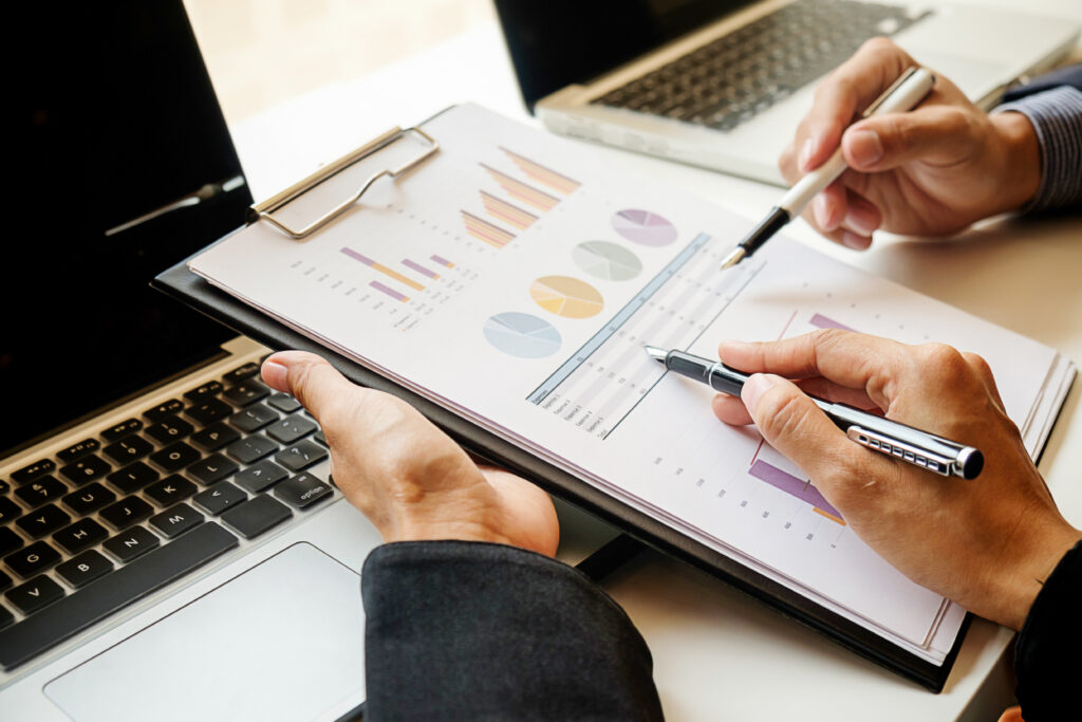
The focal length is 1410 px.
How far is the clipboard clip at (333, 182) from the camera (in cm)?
60.3
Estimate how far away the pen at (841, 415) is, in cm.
49.4
